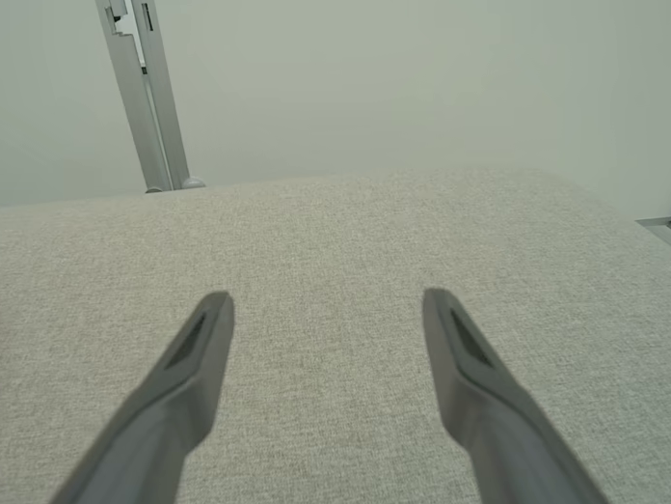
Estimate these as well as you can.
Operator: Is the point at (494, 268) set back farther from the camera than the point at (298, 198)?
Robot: No.
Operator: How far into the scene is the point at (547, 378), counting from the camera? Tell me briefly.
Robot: The point at (547, 378) sits about 245 millimetres away.
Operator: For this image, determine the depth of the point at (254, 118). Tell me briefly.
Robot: The depth is 706 millimetres.
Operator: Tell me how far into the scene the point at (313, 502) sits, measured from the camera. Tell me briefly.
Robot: Looks like 188 millimetres.
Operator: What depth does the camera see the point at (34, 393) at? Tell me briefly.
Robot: Estimated at 226 millimetres.
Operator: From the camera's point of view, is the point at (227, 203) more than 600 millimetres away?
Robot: No.
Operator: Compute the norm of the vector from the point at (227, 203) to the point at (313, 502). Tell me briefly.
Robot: It's about 274 millimetres.
